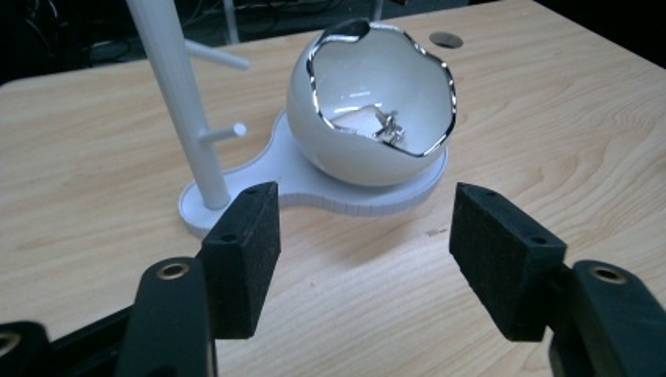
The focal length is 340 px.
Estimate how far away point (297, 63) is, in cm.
24.9
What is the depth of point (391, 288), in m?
0.248
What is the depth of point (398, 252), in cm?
26.8
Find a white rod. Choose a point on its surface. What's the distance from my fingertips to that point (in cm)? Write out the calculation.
Where the fingertips would meet: at (362, 211), depth ≈ 11.4 cm
White rod: at (151, 21), depth ≈ 15.8 cm
Ahead = object depth - fingertip depth = 15.8 - 11.4 = 4.4 cm
Right of the fingertips ≈ -9.4 cm
Down from the fingertips ≈ -8.6 cm
Distance = √(ahead² + right² + down²) = √(4.4² + (-9.4)² + (-8.6)²) = 13.5 cm
